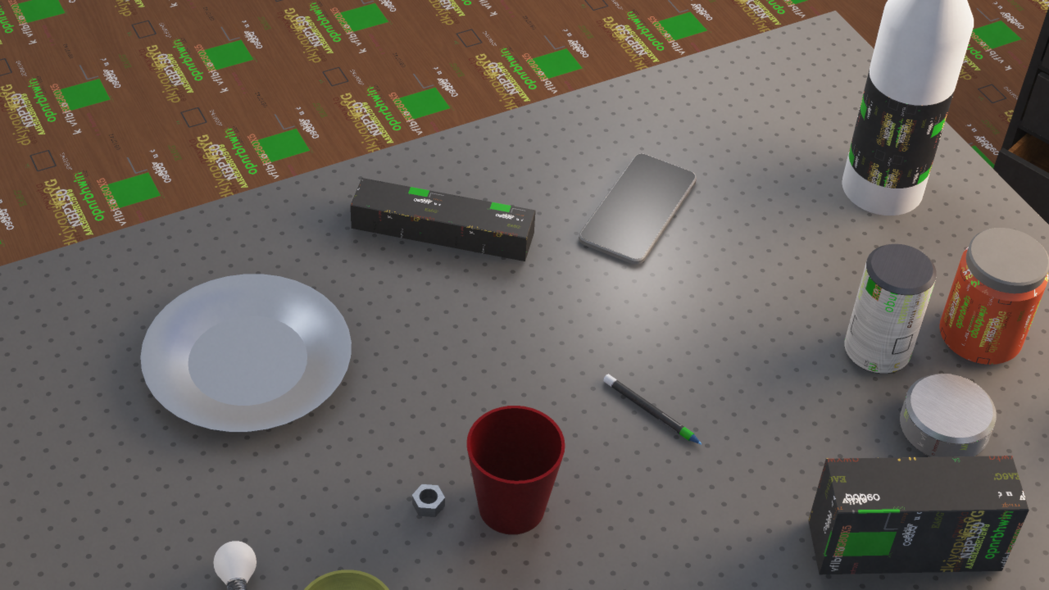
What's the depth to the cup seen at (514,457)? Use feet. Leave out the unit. 5.1
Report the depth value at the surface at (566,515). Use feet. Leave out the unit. 5.1
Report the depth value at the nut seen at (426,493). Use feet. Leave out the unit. 5.1
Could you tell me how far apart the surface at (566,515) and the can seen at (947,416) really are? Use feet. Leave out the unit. 1.2
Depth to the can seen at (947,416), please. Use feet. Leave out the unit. 5.2
